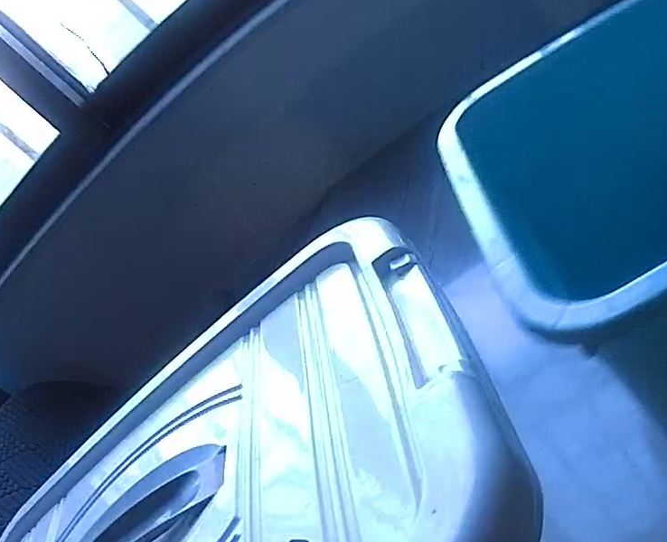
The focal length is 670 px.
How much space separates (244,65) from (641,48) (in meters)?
0.527

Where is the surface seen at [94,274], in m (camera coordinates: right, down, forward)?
(-0.335, -0.006, 0.897)

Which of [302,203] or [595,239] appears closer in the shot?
[595,239]

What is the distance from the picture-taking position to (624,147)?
37.1 cm

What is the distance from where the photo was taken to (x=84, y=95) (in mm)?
901

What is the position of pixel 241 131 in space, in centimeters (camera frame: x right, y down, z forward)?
(-11.6, -17.6, 81.9)

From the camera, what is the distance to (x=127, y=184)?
0.838m

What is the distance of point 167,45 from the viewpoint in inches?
34.58

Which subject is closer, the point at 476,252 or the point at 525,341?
the point at 525,341

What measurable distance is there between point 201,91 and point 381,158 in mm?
238

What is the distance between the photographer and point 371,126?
0.832 metres

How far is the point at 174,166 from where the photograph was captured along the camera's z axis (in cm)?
83.3

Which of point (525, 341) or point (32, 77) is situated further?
point (32, 77)

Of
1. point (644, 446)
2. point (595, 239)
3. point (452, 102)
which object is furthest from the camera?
point (452, 102)

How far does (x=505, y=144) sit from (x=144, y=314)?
69.0 centimetres

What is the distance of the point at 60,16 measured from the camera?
86.9cm

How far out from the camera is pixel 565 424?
0.381m

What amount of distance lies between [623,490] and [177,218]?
684mm

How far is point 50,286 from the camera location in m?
0.899

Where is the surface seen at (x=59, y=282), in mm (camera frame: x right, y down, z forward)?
(-391, 3, 899)

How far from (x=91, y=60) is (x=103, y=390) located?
1.664ft

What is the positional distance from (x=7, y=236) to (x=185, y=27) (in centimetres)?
40.3

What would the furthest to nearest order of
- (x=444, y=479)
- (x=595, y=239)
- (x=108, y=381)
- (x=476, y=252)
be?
(x=108, y=381) > (x=476, y=252) > (x=595, y=239) > (x=444, y=479)
